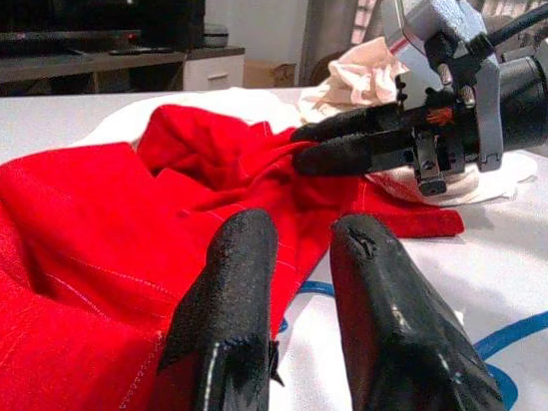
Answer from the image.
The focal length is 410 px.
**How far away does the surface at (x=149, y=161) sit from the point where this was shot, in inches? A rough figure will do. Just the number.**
12

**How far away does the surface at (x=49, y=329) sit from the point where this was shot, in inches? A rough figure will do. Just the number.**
3

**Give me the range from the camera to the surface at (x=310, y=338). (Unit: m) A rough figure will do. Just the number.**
0.20

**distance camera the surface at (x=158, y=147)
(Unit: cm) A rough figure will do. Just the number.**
31

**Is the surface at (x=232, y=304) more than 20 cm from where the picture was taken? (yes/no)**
No.

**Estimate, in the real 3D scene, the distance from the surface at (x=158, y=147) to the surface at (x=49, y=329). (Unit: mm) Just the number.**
241

